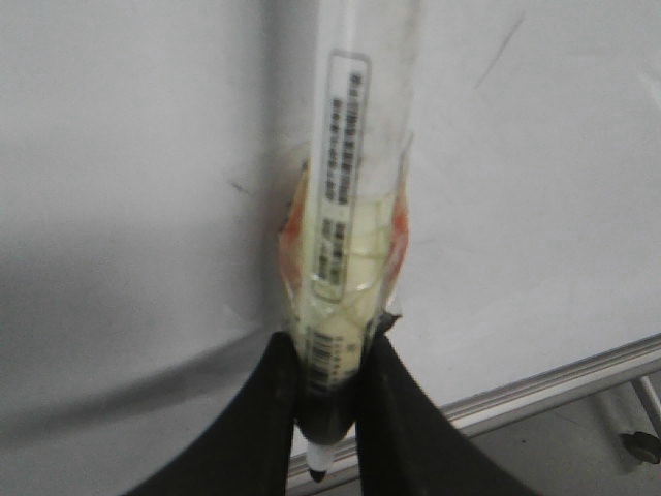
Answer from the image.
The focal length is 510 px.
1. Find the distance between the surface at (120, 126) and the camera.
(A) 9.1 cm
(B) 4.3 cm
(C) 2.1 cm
A
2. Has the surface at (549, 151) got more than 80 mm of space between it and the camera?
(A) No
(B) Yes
B
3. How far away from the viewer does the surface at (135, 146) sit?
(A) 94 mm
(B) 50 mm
A
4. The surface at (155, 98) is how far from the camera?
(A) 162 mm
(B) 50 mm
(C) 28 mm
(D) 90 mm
D
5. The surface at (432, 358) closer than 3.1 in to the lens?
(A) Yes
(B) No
B
